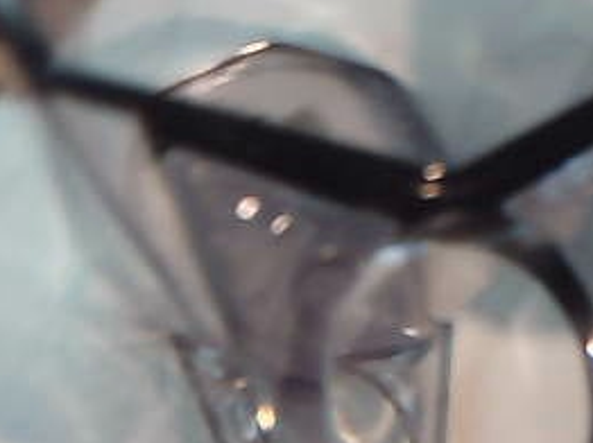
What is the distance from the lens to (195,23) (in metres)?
0.192

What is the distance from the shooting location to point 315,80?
0.624 feet

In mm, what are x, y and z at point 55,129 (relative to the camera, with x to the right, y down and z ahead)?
(-42, -16, 183)

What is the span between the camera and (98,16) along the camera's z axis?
0.620 feet

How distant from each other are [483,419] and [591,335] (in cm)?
2.5

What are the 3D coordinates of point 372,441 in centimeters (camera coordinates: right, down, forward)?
(1.2, 3.5, 16.7)

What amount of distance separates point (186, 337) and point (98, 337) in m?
0.014

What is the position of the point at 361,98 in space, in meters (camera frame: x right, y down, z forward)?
(0.012, -0.023, 0.190)

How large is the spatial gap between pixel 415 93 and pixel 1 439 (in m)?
0.092

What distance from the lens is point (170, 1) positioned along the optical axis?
0.193 metres

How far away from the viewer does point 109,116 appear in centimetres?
18.2

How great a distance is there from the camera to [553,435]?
172 mm

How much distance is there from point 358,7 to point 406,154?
33mm

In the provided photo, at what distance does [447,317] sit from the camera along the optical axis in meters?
0.175

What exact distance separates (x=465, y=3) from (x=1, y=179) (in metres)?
0.094

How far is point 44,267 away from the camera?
0.175 metres

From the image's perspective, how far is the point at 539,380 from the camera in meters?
0.175
